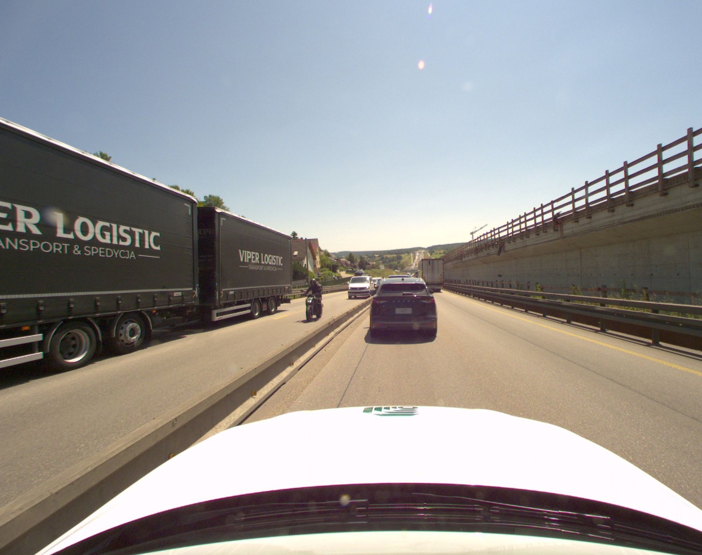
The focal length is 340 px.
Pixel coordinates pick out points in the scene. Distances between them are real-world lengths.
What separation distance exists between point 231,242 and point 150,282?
4153 millimetres

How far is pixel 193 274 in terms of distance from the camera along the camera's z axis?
10.3m

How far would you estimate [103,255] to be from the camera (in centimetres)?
731

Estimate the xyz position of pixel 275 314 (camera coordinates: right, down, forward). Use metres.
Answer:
(-3.50, 1.75, 16.60)

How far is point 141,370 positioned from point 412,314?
18.2 feet

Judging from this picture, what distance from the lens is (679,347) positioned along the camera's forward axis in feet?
21.1

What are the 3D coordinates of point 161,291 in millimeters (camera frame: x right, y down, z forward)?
(-4675, 350, 9026)

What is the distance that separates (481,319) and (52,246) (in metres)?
11.7

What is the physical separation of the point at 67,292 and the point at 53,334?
1307mm

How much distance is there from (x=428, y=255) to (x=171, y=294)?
108 ft

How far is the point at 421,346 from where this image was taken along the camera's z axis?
764 cm

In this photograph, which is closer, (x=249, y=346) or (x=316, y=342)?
(x=316, y=342)

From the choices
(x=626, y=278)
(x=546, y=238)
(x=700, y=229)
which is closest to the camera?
(x=700, y=229)

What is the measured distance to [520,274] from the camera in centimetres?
2618

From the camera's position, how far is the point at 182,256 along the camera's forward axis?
385 inches

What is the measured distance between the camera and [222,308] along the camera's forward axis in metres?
12.8

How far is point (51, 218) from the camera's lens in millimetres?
6337

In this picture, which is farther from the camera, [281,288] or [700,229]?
[281,288]

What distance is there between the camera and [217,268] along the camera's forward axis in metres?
12.0

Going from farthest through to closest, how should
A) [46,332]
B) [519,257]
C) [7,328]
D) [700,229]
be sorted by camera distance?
[519,257]
[700,229]
[46,332]
[7,328]

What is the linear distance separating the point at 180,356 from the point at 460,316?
32.6 feet

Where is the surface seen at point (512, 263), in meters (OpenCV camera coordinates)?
(14.28, -1.16, 28.13)

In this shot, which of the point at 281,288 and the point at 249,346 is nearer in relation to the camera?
the point at 249,346
